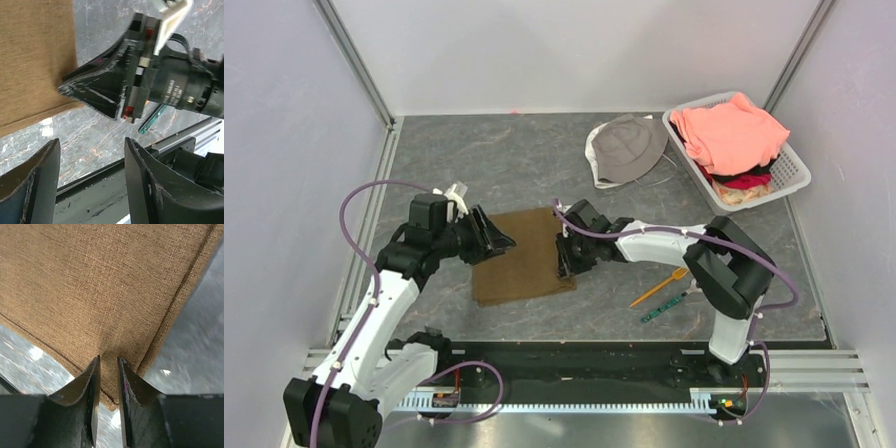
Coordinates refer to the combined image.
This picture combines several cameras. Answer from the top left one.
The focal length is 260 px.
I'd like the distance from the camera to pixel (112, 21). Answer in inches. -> 14.6 inches
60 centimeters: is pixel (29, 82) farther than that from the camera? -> nope
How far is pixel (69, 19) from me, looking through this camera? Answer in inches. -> 12.3 inches
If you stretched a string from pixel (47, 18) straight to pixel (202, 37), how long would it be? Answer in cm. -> 43.3 centimeters
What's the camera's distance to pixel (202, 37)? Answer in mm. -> 610 millimeters
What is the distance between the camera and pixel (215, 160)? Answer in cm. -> 55.1 centimeters
